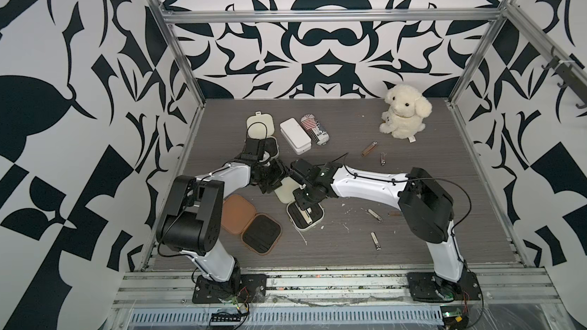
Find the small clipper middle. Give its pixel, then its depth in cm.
(379, 218), 87.8 cm
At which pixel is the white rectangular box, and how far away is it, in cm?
(290, 128), 106.7 cm
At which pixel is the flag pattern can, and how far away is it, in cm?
(309, 122), 109.8 cm
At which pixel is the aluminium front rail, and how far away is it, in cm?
(143, 289), 77.2 cm
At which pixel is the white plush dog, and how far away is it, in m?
(407, 109), 0.961 m
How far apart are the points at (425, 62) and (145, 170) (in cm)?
114.0
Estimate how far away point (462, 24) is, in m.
1.004
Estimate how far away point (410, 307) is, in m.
0.731
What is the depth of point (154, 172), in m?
0.932
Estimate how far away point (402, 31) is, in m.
1.019
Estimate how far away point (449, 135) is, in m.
1.119
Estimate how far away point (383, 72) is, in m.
1.155
